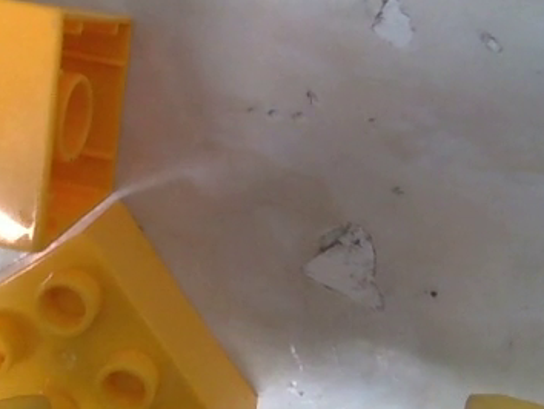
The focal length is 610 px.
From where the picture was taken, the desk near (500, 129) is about 4 in away.
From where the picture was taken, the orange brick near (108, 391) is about 4 in away.
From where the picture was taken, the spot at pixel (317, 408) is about 5 in away.
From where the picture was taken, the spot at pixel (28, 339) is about 4 in away.
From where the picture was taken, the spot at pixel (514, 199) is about 4 in away.
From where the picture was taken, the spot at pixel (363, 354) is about 5 in away.
